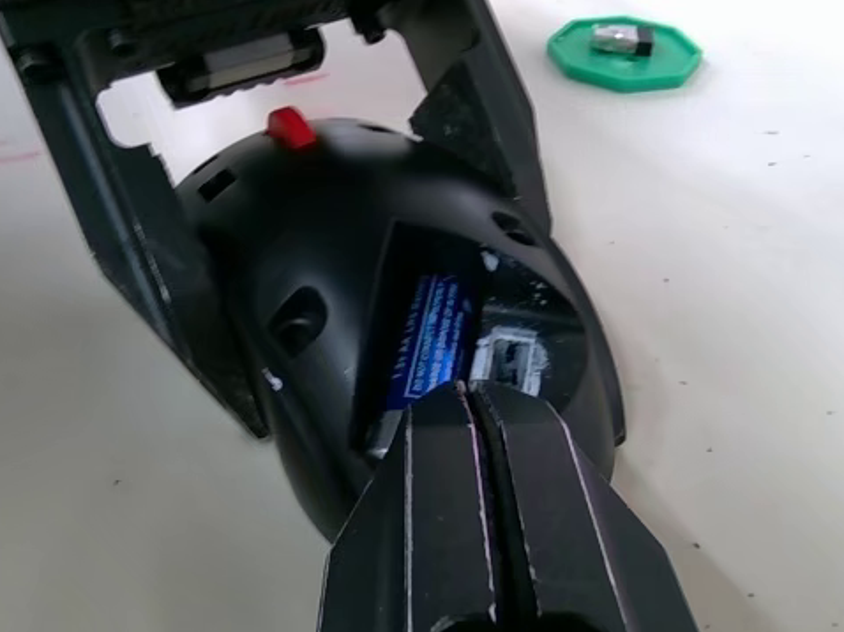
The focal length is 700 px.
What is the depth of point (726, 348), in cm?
13.0
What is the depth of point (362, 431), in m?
0.10
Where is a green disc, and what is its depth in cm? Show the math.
Location: (673, 59)
Edges: (553, 36), (692, 71)
Size in the image = √((692 − 553)² + (71 − 36)²) = 143 px
Real size ≈ 4.3 cm
Depth = focal length × real size ÷ size in the image = 700 × 4.3 ÷ 143 = 21.0 cm
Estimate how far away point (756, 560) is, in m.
0.10
